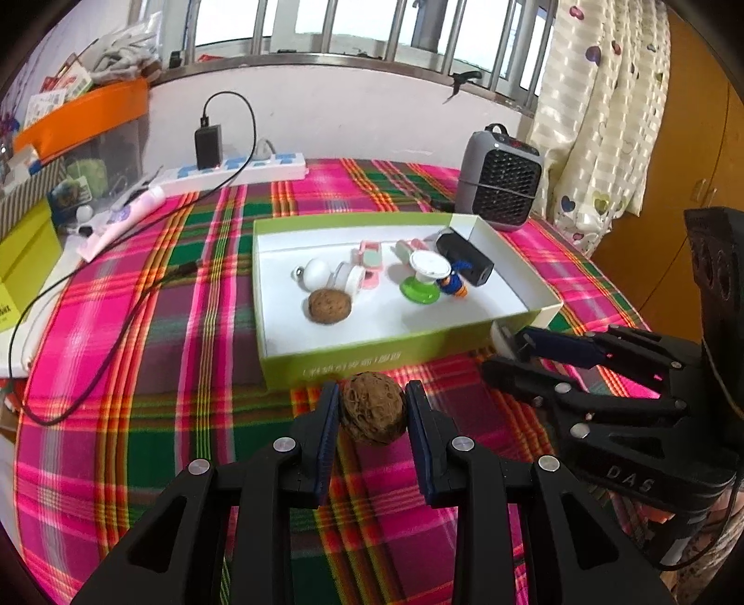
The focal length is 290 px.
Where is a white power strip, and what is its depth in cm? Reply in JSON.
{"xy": [282, 166], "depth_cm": 36.3}
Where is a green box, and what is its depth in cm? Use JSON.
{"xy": [455, 328], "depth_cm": 17.0}
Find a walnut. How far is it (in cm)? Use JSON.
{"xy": [373, 402], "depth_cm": 10.4}
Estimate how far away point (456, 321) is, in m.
0.222
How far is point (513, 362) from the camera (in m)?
0.126
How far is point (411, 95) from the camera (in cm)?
48.1
